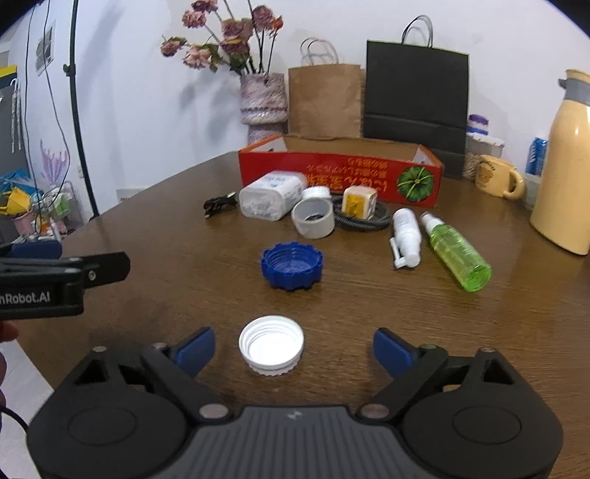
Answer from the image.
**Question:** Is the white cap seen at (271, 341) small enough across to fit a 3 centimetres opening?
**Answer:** No

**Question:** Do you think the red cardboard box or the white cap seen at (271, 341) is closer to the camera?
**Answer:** The white cap

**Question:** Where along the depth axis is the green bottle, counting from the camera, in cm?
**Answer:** 21.7 centimetres

